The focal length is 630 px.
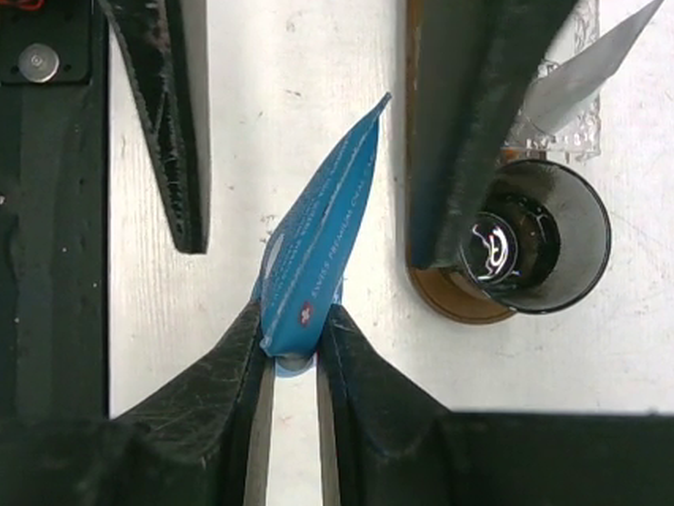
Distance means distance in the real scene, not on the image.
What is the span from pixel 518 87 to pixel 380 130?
0.39 meters

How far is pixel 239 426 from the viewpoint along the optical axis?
0.08 metres

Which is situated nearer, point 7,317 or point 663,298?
point 7,317

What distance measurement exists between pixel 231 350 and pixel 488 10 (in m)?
0.07

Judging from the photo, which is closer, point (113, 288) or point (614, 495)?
point (614, 495)

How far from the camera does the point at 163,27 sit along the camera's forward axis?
7.8cm

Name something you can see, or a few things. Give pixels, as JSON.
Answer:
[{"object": "clear cup", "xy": [522, 234]}]

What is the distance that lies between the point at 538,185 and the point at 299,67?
20.9 centimetres

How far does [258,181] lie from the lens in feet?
1.52

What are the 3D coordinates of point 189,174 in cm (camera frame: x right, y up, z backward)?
(-2.2, 1.2, -9.3)

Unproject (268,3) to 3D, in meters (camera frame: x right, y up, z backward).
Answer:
(-0.053, 0.192, -0.472)

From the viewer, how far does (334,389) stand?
0.311 feet

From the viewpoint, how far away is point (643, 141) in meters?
0.48

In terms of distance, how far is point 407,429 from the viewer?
0.250 feet

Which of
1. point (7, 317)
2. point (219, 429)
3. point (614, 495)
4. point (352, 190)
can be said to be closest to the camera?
point (614, 495)

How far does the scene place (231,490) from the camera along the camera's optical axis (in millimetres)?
69

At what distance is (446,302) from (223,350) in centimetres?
34.3

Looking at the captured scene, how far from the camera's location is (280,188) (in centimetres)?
46.3
